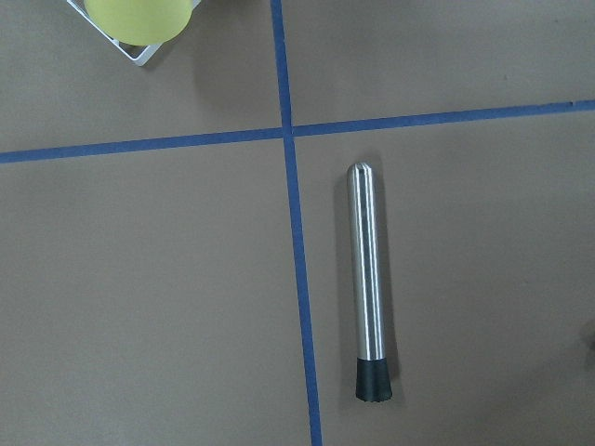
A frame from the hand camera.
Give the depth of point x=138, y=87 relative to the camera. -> roughly 39.6 centimetres
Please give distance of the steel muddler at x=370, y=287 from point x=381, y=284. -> roughly 1.9 centimetres
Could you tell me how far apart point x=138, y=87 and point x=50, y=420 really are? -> roughly 31.6 centimetres
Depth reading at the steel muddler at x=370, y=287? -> roughly 38.5 centimetres
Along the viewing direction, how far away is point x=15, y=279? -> roughly 39.5 centimetres
